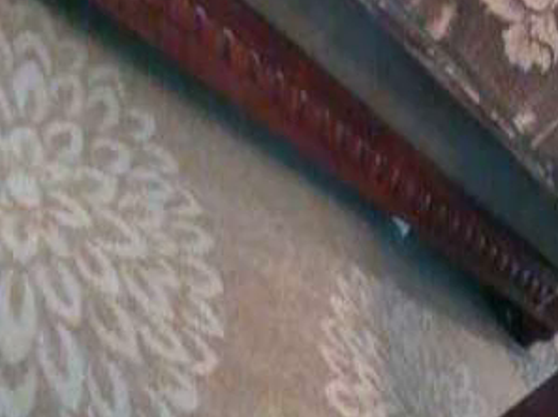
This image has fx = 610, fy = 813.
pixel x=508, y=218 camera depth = 1.028 m.
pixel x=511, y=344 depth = 1.278 m.
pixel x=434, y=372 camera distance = 0.970 m.
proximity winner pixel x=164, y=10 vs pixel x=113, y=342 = Pixel x=113, y=342.
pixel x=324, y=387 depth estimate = 0.745 m.
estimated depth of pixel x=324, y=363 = 0.772 m.
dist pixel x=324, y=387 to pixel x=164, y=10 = 0.373 m.
